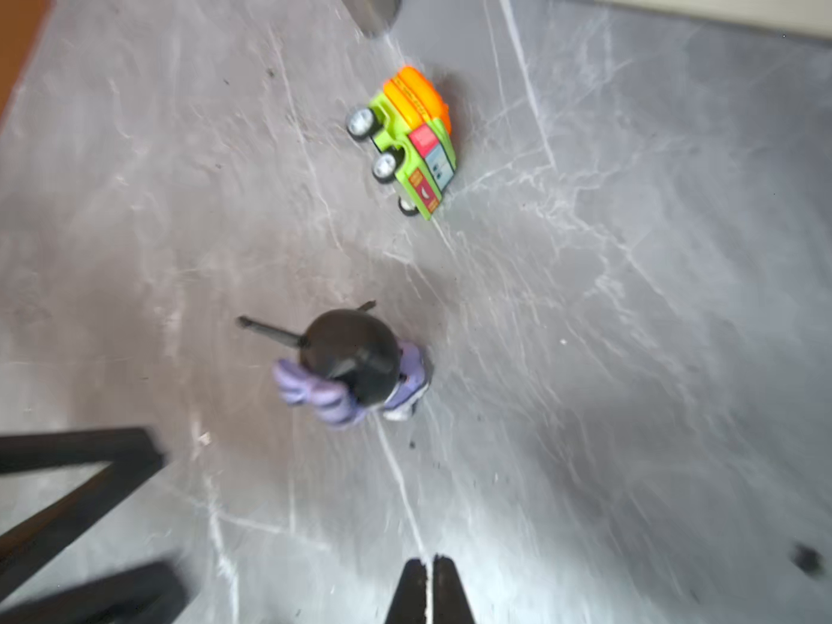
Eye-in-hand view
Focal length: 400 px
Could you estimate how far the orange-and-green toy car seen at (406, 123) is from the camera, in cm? The orange-and-green toy car seen at (406, 123) sits about 15.7 cm away.
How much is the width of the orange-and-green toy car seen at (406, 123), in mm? 37 mm, roughly.
